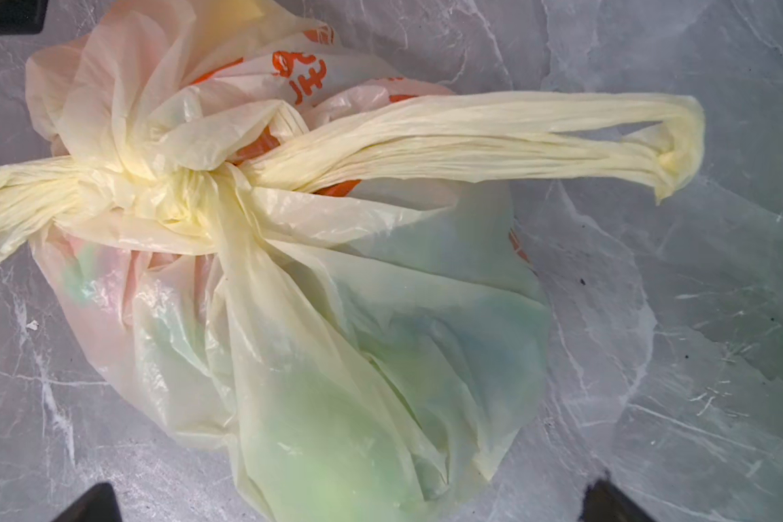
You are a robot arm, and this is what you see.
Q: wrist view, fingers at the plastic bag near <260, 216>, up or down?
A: Direction: up.
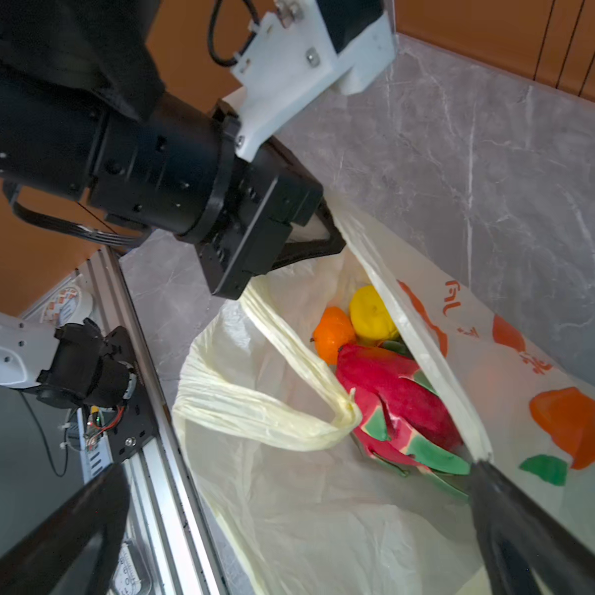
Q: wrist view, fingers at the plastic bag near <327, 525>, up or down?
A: Direction: down.
